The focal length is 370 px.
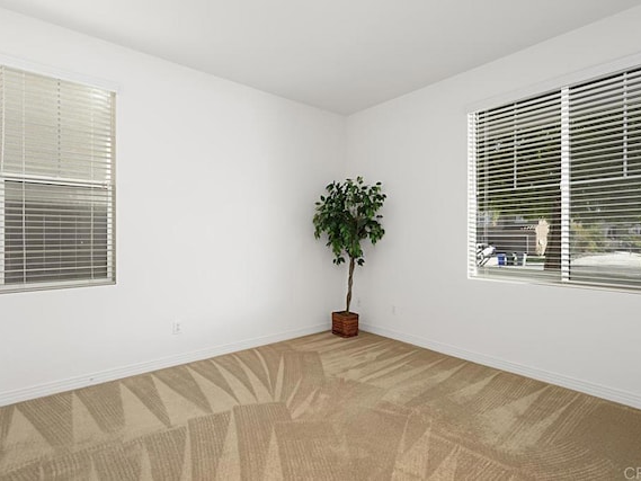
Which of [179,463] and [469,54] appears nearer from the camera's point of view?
[179,463]

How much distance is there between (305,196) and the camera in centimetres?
454

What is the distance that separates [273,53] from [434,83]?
1744 mm

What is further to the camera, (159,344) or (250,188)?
(250,188)

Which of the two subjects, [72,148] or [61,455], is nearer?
[61,455]

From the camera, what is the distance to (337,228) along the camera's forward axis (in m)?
4.30

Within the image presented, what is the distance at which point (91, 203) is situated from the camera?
121 inches

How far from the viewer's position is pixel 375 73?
3677 mm

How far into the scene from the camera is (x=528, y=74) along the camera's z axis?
3.18m

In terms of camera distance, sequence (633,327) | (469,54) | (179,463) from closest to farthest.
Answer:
(179,463)
(633,327)
(469,54)

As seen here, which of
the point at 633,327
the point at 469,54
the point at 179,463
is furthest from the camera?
the point at 469,54

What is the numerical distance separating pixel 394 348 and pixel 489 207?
1.77 meters

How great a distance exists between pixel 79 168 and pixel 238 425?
7.84 ft

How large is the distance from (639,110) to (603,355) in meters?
1.84

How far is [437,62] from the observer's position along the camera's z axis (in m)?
3.44

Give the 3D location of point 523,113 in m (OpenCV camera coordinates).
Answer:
(1.84, -1.15, 3.30)

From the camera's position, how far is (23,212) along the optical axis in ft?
9.09

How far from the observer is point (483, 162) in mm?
3603

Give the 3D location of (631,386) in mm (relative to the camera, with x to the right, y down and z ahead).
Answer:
(2263, 1065, 2647)

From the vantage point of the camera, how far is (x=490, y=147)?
3.55 metres

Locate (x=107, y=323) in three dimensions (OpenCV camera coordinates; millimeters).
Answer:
(-1805, 707, 3109)

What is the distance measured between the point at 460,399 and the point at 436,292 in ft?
4.26

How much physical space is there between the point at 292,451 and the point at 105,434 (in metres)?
1.20
